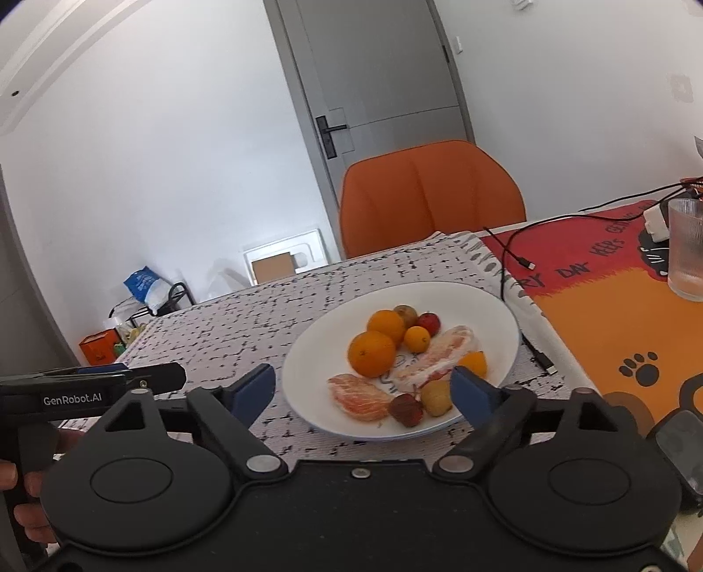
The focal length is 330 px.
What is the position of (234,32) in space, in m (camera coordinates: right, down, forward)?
(-0.694, -1.414, 1.282)

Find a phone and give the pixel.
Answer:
(681, 445)

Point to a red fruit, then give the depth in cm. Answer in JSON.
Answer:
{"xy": [429, 322], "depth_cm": 31.0}

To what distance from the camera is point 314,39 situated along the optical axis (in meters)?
1.34

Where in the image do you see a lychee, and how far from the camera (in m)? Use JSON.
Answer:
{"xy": [405, 409], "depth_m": 0.218}

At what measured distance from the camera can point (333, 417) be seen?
237 millimetres

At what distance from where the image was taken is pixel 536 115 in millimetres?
918

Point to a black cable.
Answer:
(523,262)

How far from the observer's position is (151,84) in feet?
4.44

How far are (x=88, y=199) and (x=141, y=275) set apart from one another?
0.71m

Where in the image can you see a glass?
[686, 249]

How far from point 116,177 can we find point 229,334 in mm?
1922

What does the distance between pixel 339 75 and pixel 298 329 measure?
5.089 feet

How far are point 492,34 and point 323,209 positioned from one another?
1.23m

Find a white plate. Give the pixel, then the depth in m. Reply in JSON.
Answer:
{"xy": [492, 308], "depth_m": 0.280}

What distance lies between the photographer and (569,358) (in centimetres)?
22.3

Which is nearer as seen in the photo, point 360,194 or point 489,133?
point 360,194

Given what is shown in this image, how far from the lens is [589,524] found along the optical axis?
3.2cm

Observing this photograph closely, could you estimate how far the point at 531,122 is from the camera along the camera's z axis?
38.15 inches

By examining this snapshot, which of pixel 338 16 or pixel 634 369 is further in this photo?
pixel 338 16

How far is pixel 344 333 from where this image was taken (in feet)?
1.11

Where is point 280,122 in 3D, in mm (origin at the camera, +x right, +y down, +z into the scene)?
(-426, -887, 1534)

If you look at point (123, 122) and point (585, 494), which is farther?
point (123, 122)
